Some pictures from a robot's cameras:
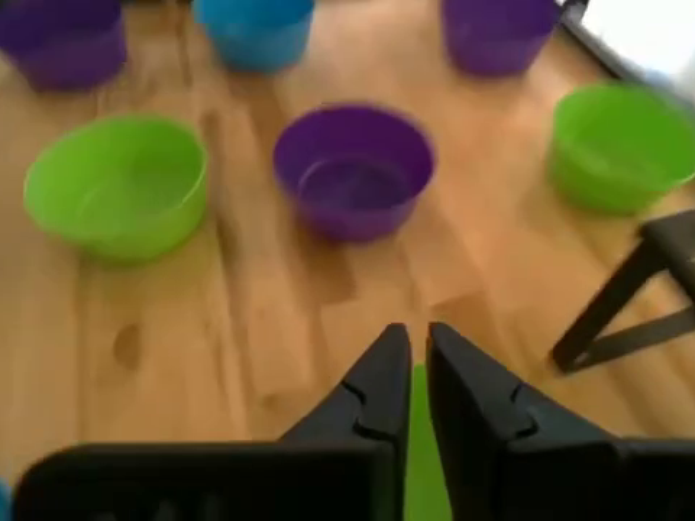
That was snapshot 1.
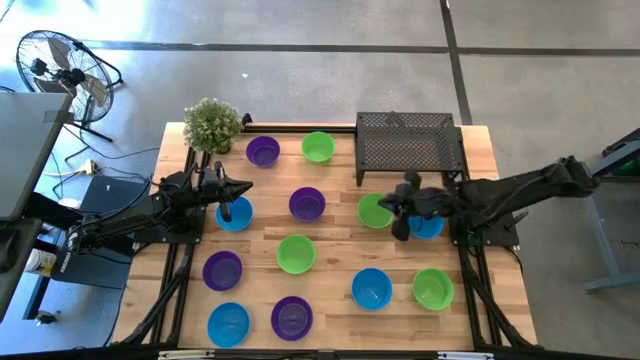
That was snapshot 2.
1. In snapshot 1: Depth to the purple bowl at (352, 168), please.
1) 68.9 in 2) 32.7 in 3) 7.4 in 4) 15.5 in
4
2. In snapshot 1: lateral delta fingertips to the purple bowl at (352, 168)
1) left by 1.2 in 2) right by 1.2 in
1
